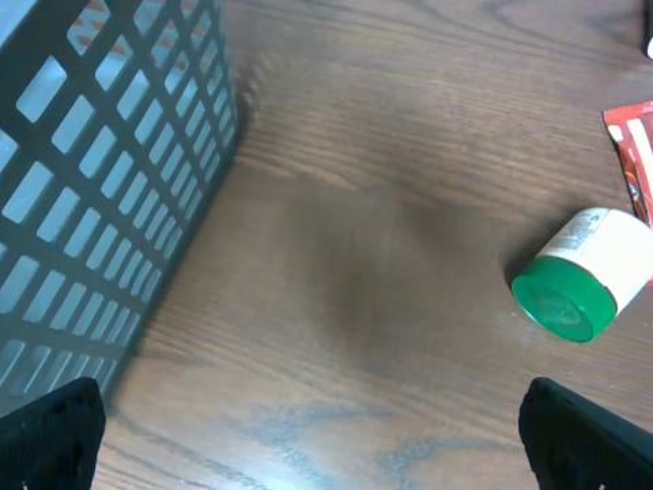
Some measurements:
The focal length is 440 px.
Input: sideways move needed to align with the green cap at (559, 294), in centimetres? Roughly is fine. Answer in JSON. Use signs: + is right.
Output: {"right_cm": 17}
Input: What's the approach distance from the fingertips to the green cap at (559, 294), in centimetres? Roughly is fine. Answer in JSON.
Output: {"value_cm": 19}
